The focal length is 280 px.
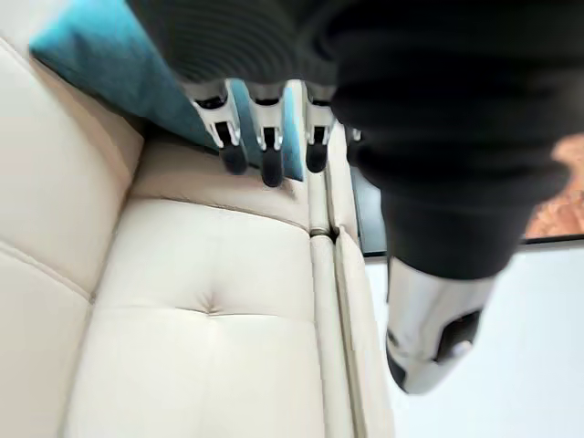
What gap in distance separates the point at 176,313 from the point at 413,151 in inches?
19.03

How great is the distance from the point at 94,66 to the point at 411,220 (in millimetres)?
526

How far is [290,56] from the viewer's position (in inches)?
2.43

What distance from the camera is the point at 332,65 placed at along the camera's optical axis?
61 millimetres

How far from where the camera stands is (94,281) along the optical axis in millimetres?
427

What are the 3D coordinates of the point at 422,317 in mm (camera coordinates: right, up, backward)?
(41, -30, -91)

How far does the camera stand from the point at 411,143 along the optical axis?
0.060m

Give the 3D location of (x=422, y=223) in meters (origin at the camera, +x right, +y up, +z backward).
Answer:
(0.031, 0.001, -0.069)

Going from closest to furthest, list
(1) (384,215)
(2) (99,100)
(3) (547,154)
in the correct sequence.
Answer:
(3) (547,154)
(1) (384,215)
(2) (99,100)

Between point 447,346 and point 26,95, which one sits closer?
point 447,346

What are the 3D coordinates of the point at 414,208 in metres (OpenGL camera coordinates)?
(0.028, 0.004, -0.067)

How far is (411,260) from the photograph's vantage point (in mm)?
80

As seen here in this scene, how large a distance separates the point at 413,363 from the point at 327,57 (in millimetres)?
110

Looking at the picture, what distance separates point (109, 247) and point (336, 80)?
540 mm

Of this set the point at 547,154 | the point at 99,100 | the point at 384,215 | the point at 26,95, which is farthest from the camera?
the point at 99,100

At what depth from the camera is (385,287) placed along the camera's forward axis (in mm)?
831

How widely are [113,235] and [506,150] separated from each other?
57.0cm

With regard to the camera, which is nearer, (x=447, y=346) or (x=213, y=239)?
(x=447, y=346)

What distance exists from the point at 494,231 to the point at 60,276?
20.62 inches

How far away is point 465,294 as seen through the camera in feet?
0.252

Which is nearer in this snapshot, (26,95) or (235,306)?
(26,95)

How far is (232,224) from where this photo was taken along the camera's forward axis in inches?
23.39

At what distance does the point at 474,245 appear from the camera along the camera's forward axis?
6.7 cm
